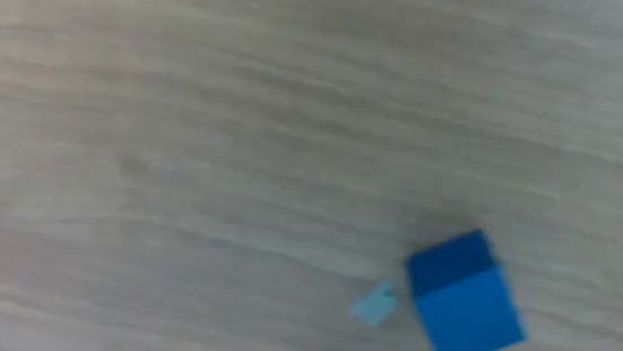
How long do you think the pale tape fleck near column 373, row 304 is in m?
approx. 0.015 metres
Would you mind estimating how wide the pale tape fleck near column 373, row 304 is in m?
approx. 0.010 metres
Looking at this photo, what's the depth of the pale tape fleck near column 373, row 304 in m?
approx. 0.220 metres
